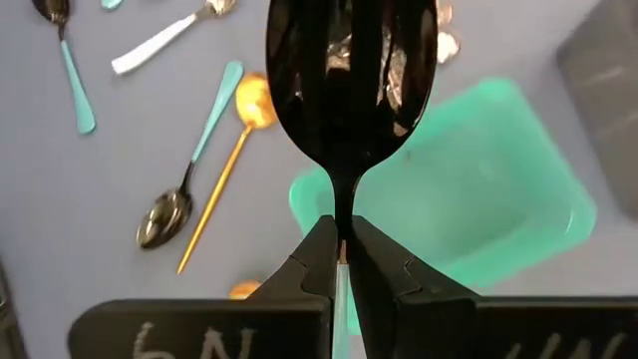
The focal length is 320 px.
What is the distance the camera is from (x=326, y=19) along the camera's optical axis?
8.2 centimetres

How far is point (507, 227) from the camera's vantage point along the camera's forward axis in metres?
0.282

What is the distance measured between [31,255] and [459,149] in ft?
1.464

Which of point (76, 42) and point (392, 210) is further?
point (76, 42)

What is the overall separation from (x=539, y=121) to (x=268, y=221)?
0.872ft

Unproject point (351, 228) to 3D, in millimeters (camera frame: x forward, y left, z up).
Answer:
(95, -10, -15)

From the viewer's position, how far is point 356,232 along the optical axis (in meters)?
0.090

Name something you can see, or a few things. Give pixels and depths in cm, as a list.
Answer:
- dark-bowled spoon (351, 81): 8.7 cm
- teal bin (478, 189): 29.0 cm

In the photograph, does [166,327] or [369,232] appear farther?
[369,232]

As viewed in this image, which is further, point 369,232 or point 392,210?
point 392,210

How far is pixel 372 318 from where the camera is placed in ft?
0.253

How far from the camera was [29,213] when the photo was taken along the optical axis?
345mm

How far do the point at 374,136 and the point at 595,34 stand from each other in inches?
10.81

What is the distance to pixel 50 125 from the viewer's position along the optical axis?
0.354 metres

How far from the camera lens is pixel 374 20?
8.2cm

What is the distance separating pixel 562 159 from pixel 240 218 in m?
0.298

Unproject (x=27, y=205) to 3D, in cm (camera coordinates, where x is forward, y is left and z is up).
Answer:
(34.6, 31.2, -3.1)

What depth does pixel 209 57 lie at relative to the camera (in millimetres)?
339
